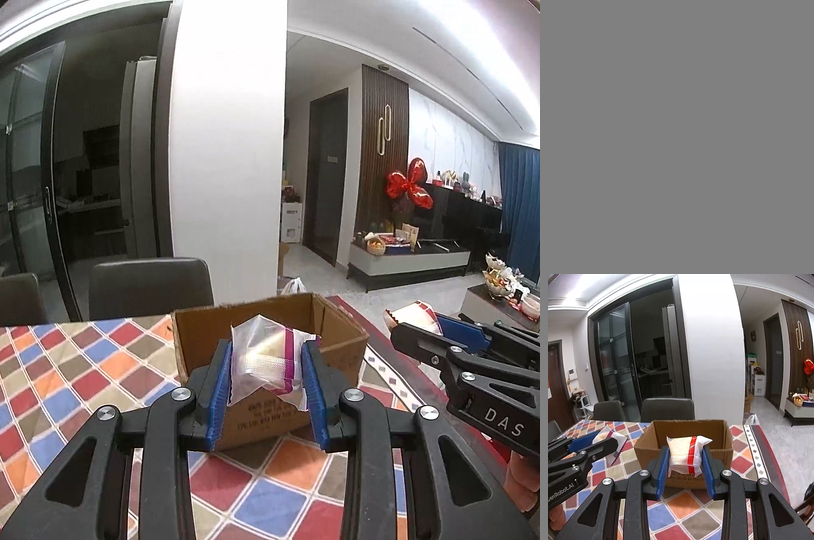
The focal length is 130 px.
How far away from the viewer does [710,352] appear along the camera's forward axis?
116.3 cm

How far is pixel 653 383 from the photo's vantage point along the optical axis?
138.69 inches

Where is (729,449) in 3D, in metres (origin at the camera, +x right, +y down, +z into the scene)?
(0.097, 0.085, 0.229)

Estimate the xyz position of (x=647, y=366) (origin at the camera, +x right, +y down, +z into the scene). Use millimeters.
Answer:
(-1006, -1222, 3598)

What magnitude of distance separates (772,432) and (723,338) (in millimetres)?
1498

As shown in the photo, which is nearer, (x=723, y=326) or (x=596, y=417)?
(x=596, y=417)

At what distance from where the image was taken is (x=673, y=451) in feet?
0.355

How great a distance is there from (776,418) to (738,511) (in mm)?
2487

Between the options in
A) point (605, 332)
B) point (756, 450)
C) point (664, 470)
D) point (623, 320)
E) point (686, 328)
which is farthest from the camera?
point (605, 332)

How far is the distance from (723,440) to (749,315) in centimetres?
377.4

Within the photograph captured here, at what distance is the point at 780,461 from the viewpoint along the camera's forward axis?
0.996 meters

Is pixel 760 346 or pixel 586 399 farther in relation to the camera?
pixel 760 346

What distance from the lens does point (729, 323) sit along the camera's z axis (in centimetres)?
99.0

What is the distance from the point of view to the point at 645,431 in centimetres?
34.8

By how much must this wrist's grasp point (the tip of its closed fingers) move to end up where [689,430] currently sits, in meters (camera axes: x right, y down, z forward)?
(0.021, 0.027, 0.261)

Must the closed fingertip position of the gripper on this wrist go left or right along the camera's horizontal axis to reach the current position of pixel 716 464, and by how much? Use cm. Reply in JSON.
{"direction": "right", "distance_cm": 2.0}

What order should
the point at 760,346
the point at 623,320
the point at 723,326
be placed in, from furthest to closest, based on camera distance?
the point at 760,346
the point at 623,320
the point at 723,326

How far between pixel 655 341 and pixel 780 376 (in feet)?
10.841

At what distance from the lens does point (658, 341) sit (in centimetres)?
321.0

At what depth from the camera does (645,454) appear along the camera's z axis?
27.0cm

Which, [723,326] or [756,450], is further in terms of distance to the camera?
[723,326]

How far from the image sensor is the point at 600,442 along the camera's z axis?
0.361ft

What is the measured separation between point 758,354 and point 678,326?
9.845ft

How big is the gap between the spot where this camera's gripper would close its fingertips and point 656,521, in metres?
0.257

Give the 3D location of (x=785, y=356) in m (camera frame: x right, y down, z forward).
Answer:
(1.897, -0.970, 1.581)

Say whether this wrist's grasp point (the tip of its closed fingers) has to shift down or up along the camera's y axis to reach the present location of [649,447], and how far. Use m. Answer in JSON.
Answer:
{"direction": "down", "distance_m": 0.075}

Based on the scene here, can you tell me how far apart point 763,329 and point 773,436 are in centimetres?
264.8
